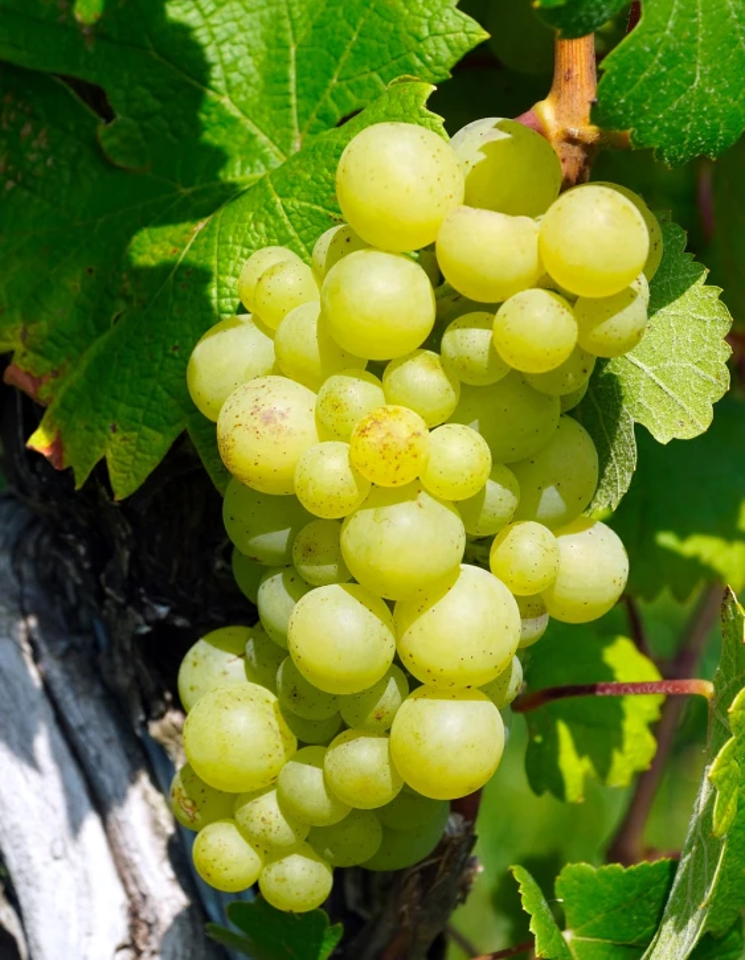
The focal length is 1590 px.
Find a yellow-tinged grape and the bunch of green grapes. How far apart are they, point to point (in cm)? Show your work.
Yellow-tinged grape: at (397, 184), depth: about 20.4 cm
Bunch of green grapes: at (404, 495), depth: about 20.9 cm
Gap in the image plane: about 4.0 cm
Depth gap = 20.9 - 20.4 = 0.5 cm
Total distance = sqrt(gap in the image plane^2 + depth gap^2) = sqrt(4.0^2 + 0.5^2) = 4.0 cm
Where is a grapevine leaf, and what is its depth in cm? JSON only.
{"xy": [659, 370], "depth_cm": 23.2}
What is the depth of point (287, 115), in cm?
26.3
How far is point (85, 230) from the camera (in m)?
0.269
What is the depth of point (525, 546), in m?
0.217
